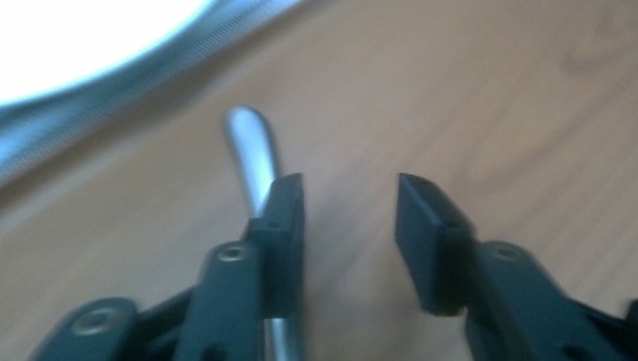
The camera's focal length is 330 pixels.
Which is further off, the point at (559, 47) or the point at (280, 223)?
The point at (559, 47).
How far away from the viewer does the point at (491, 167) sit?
14.3cm.
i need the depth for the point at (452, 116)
15.4cm.
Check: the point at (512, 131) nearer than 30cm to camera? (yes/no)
Yes.
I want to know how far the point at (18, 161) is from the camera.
14.0cm.
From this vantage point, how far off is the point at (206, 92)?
15.4cm.
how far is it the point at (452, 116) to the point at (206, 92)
11.6cm.
